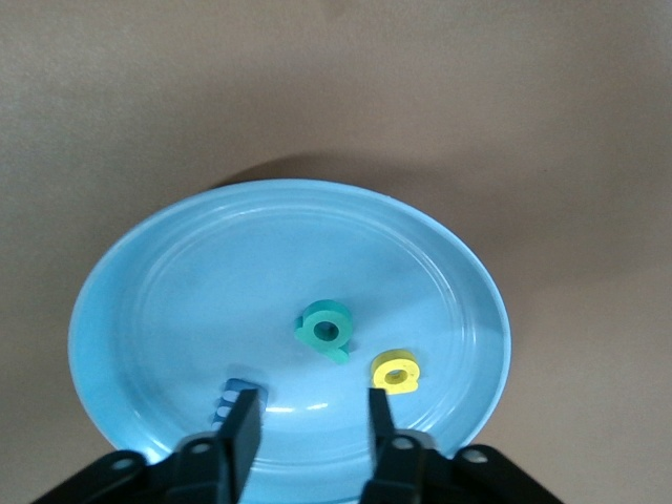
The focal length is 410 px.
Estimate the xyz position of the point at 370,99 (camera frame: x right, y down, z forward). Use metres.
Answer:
(0.012, -0.059, 0.153)

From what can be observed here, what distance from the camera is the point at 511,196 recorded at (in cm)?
17.5

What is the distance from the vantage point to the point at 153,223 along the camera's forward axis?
5.69 inches

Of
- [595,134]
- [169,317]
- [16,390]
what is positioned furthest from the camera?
[16,390]

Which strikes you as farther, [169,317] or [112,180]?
[169,317]

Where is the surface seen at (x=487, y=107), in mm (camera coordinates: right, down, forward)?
(58, -58, 157)

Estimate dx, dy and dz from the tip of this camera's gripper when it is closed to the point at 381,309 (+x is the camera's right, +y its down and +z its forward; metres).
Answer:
(0.030, -0.037, 0.030)

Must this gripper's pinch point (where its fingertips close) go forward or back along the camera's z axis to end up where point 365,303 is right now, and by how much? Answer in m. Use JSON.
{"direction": "forward", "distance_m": 0.028}

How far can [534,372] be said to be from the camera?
22.6 centimetres

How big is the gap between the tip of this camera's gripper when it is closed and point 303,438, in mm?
81

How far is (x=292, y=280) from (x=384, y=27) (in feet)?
0.350

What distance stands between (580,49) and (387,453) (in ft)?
0.510

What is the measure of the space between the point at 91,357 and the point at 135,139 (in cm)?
9.6

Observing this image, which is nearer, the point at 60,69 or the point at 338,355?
the point at 60,69

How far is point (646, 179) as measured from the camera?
0.175m

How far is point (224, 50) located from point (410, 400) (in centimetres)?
18.8

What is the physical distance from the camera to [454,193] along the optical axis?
0.173 m

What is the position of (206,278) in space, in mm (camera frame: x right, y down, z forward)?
(-58, 10, 179)

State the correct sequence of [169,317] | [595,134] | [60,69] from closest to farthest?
[60,69] < [595,134] < [169,317]

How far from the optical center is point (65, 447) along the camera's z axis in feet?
0.764

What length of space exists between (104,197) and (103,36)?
60 mm

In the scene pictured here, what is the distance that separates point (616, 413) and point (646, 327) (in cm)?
6.6

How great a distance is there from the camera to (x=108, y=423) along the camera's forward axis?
0.194 meters

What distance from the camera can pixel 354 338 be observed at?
0.663 ft

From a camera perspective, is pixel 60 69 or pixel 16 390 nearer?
pixel 60 69

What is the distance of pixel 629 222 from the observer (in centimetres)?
18.4

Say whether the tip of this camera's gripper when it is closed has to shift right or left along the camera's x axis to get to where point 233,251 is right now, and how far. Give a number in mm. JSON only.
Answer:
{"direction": "left", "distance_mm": 34}
